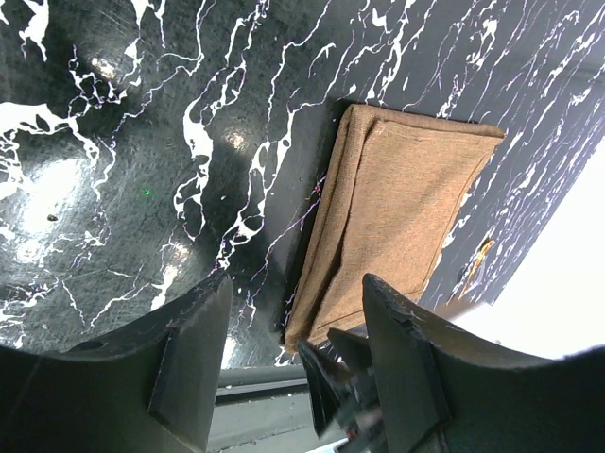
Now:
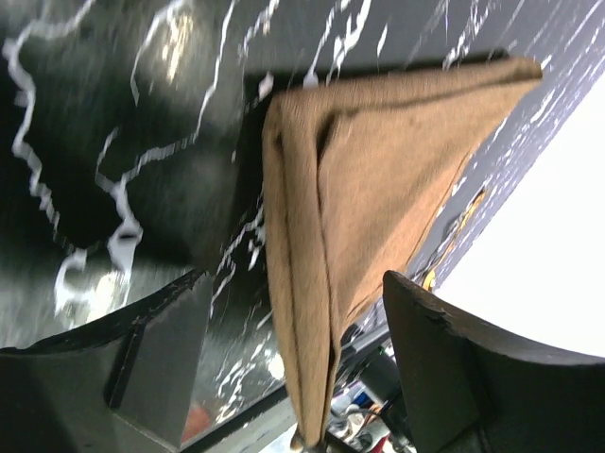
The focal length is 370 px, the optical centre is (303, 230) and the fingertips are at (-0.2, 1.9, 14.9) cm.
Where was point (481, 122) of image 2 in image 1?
[464, 159]
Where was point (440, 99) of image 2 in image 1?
[432, 130]
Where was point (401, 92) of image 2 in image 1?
[409, 119]
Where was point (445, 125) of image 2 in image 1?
[439, 153]
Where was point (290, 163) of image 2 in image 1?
[349, 136]
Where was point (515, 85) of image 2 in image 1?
[484, 137]
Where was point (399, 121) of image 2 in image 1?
[409, 136]
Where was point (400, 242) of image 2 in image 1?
[416, 254]
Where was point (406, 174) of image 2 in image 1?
[416, 184]
